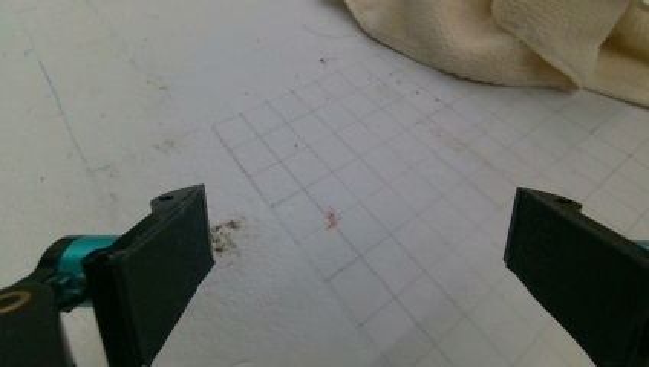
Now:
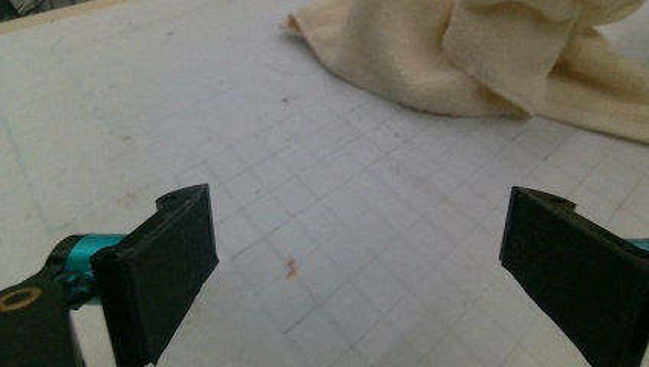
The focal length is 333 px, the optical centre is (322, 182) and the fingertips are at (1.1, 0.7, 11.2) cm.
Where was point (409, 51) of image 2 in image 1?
[455, 14]
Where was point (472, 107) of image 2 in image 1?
[516, 76]
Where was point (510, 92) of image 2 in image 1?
[560, 60]
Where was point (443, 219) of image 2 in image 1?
[485, 183]
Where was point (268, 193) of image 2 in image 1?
[307, 148]
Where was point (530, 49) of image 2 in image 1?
[587, 14]
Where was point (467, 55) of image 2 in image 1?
[518, 18]
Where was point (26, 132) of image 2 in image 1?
[65, 78]
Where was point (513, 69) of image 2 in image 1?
[566, 35]
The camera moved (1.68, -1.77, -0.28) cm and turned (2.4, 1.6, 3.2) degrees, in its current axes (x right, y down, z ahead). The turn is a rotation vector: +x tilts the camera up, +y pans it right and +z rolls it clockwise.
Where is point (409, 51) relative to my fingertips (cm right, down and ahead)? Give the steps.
Match in image 1: (455, 14)
Lens distortion: small
Without the rotation = (455, 14) rotated by (-2.4, -1.6, -3.2) degrees = (433, 26)
Parallax in y = 26 - 51 = -25 px
Pixels from centre = 26 - 182 = -156 px
Depth = (focal length * move down - pixels from centre * move ahead) / parallax = (333 * (-1.77) - (-156) * (-0.28)) / (-25) = (-589.41 - 43.68) / (-25) = -633.09 / (-25) = 25.3 cm
Right of the camera = (x - centre x) * depth / focal length = (409 - 322) * 25.3 / 333 = 6.6 cm
Down from the camera = (y - centre y) * depth / focal length = (51 - 182) * 25.3 / 333 = -10.0 cm
From the fingertips = (right, down, depth) - fingertips = (6.6, -10.0, 25.3) - (1.1, 0.7, 11.2) = (5.5, -10.7, 14.1) cm
Between the fingers? no
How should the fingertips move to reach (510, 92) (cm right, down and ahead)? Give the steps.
Match in image 1: (560, 60)
Lens distortion: small
Without the rotation = (560, 60) rotated by (-2.4, -1.6, -3.2) degrees = (536, 65)
Parallax in y = 65 - 92 = -27 px
Pixels from centre = 65 - 182 = -117 px
Depth = (focal length * move down - pixels from centre * move ahead) / parallax = (333 * (-1.77) - (-117) * (-0.28)) / (-27) = (-589.41 - 32.76) / (-27) = -622.17 / (-27) = 23.0 cm
Right of the camera = (x - centre x) * depth / focal length = (510 - 322) * 23.0 / 333 = 13.0 cm
Down from the camera = (y - centre y) * depth / focal length = (92 - 182) * 23.0 / 333 = -6.2 cm
From the fingertips = (right, down, depth) - fingertips = (13.0, -6.2, 23.0) - (1.1, 0.7, 11.2) = (11.9, -6.9, 11.8) cm
Between the fingers? no
